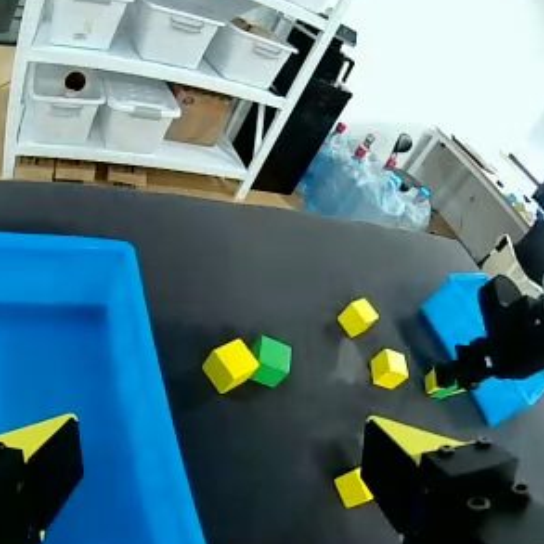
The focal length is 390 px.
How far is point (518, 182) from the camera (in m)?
2.30
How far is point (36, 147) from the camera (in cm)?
133.2
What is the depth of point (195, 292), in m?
0.38
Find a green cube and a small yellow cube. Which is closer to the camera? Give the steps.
Green cube: at (273, 355), depth ≈ 33.4 cm
Small yellow cube: at (390, 368), depth ≈ 38.2 cm
Comparison: 33.4 < 38.2
Closer: green cube
